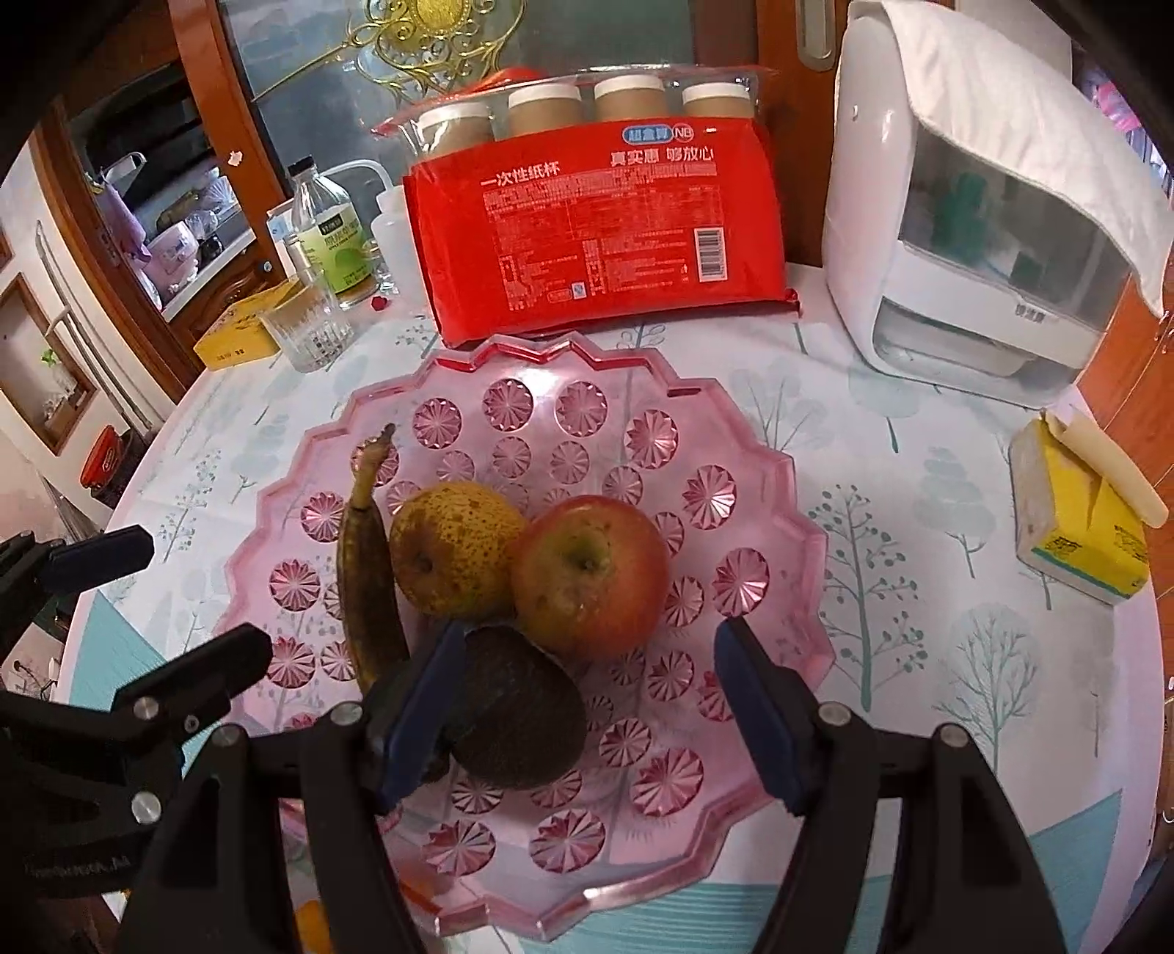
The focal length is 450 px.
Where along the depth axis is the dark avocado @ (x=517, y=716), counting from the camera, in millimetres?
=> 139mm.
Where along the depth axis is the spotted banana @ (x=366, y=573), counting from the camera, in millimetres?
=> 185mm.
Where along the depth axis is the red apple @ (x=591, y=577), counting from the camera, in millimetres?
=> 158mm.
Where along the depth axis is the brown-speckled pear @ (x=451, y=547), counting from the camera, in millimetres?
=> 180mm.
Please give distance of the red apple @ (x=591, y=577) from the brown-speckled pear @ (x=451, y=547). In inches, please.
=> Estimated: 2.5in.
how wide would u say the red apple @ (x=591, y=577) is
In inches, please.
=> The red apple @ (x=591, y=577): about 2.4in.
